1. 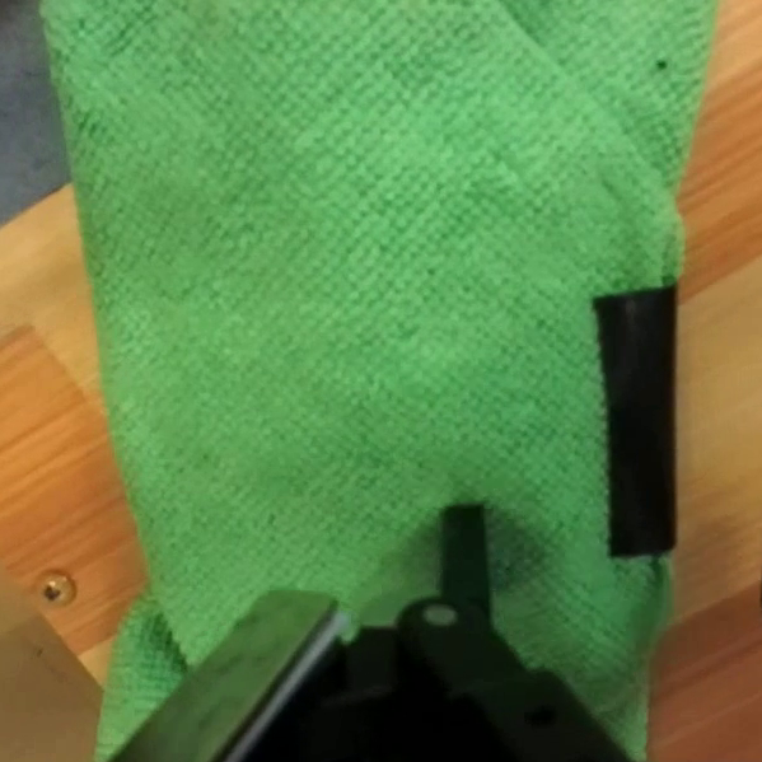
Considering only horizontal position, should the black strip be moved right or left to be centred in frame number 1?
left
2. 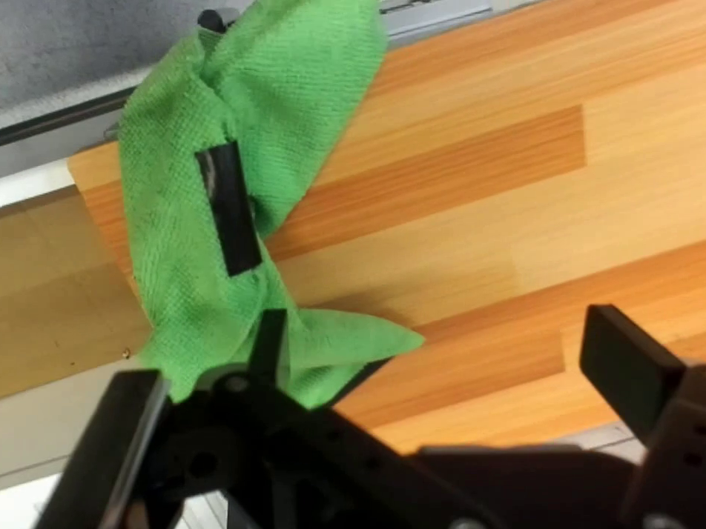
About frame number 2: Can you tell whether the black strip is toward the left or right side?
left
